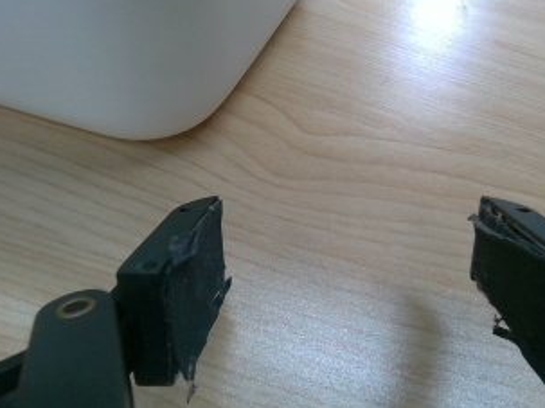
In this picture, how far from the camera is the surface at x=322, y=63?
[A] 45.2 cm
[B] 70.1 cm
[C] 29.1 cm
[D] 18.7 cm
[D] 18.7 cm
Estimate the camera's range to the surface at x=168, y=115.
[A] 14.0 cm
[B] 34.8 cm
[C] 54.9 cm
[D] 22.1 cm
[A] 14.0 cm
Find the distance between the surface at x=241, y=133 and the camera.
[A] 26.6 cm
[B] 44.2 cm
[C] 16.0 cm
[C] 16.0 cm
the depth at the surface at x=159, y=54?
[A] 17.7 cm
[B] 12.0 cm
[C] 5.4 cm
[D] 8.1 cm
[B] 12.0 cm
Tell me if the surface at x=463, y=337 is nearer to the camera than 7 cm.
[A] No
[B] Yes
[A] No
Any idea how far the surface at x=159, y=54 is from the surface at x=241, y=133?
[A] 2.3 cm
[B] 4.8 cm
[C] 22.2 cm
[D] 10.4 cm
[B] 4.8 cm
Report the point-to-point distance between the surface at x=98, y=247 and the surface at x=146, y=110.
[A] 4.7 cm
[B] 2.8 cm
[A] 4.7 cm
